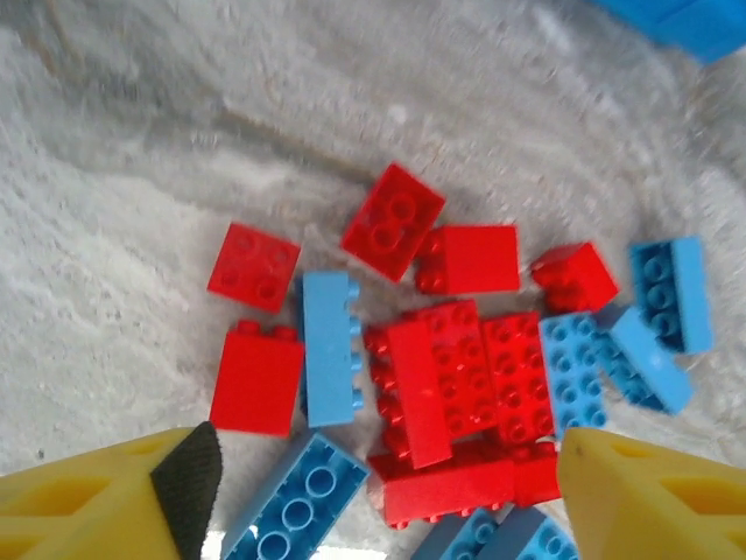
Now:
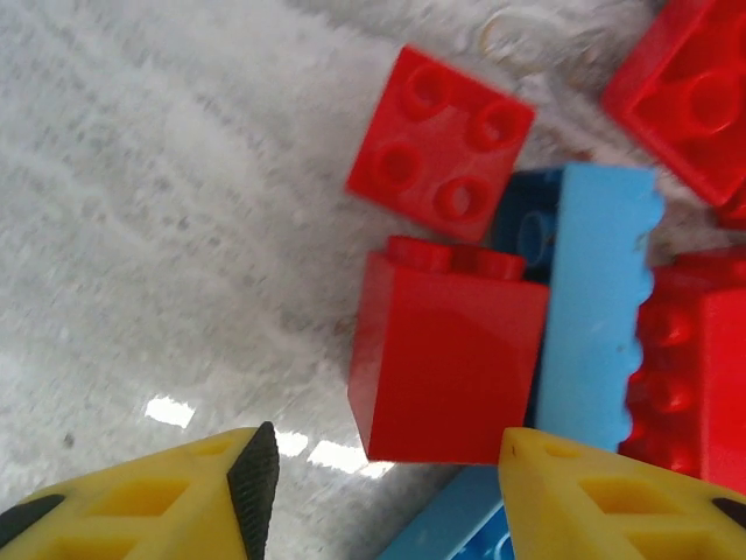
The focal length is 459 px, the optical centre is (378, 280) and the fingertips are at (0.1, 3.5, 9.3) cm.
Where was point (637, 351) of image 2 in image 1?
[355, 358]
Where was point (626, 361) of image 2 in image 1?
[350, 364]
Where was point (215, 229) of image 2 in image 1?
[136, 317]
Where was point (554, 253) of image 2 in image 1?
[304, 316]
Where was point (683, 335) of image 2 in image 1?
[385, 349]
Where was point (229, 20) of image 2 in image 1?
[143, 209]
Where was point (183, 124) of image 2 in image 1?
[118, 262]
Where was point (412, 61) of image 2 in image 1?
[235, 228]
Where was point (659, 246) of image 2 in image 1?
[393, 307]
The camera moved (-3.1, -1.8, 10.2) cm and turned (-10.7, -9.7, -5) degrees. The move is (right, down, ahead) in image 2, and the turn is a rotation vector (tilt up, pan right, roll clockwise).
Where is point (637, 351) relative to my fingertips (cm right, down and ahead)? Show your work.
Same point in image 1: (355, 358)
Lens distortion: small
Without the rotation = (355, 358) rotated by (10.7, 9.7, 5) degrees = (430, 273)
Parallax in x = 430 − 637 = -207 px
Pixels from centre = 430 − 378 = 52 px
Depth = (focal length × move right − pixels from centre × move ahead) / parallax = (459 × (-3.1) − 52 × 10.2) / (-207) = (-1422.9 − 530.4) / (-207) = -1953.3 / (-207) = 9.4 cm
Right of the camera = (x − centre x) × depth / focal length = (637 − 378) × 9.4 / 459 = 5.3 cm
Down from the camera = (y − centre y) × depth / focal length = (351 − 280) × 9.4 / 459 = 1.5 cm
Offset = (right, down, depth) − fingertips = (5.3, 1.5, 9.4) − (0.1, 3.5, 9.3) = (5.2, -2.0, 0.1) cm
Between the fingers? no
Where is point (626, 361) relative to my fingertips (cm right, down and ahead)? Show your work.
Same point in image 1: (350, 364)
Lens distortion: small
Without the rotation = (350, 364) rotated by (10.7, 9.7, 5) degrees = (424, 278)
Parallax in x = 424 − 626 = -202 px
Pixels from centre = 424 − 378 = 46 px
Depth = (focal length × move right − pixels from centre × move ahead) / parallax = (459 × (-3.1) − 46 × 10.2) / (-202) = (-1422.9 − 469.2) / (-202) = -1892.1 / (-202) = 9.4 cm
Right of the camera = (x − centre x) × depth / focal length = (626 − 378) × 9.4 / 459 = 5.1 cm
Down from the camera = (y − centre y) × depth / focal length = (361 − 280) × 9.4 / 459 = 1.7 cm
Offset = (right, down, depth) − fingertips = (5.1, 1.7, 9.4) − (0.1, 3.5, 9.3) = (5.0, -1.8, 0.1) cm
Between the fingers? maybe
